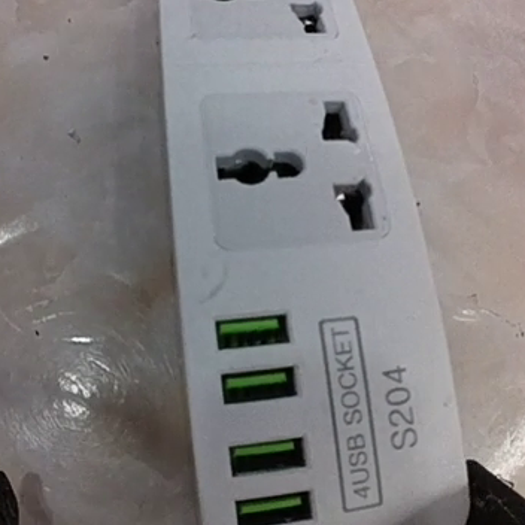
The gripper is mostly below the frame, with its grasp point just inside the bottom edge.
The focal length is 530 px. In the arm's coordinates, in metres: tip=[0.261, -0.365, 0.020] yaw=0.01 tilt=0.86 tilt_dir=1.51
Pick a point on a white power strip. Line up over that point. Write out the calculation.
White power strip: at (327, 431)
Going straight down, the gripper lands at: (230, 499)
Error right in the picture ≈ 0.016 m
Error up in the picture ≈ 0.013 m
Picture right, in the arm's axes = (cos(yaw), sin(yaw)) = (cos(0.01), sin(0.01)) = (1.000, 0.010)
Picture up, in the arm's axes = (-sin(yaw), cos(yaw)) = (-0.010, 1.000)
Move = error right × picture right + error up × picture up = 0.016 × (1.000, 0.010) + 0.013 × (-0.010, 1.000) = (0.016, 0.013) m
New position = tip + move = (0.261, -0.365) + (0.016, 0.013) = (0.277, -0.352) m
Distance to move = √(0.016² + 0.013²) = 0.021 m
Lined up before the move (within 0.02 m)? 0.021 ≥ 0.02, so no
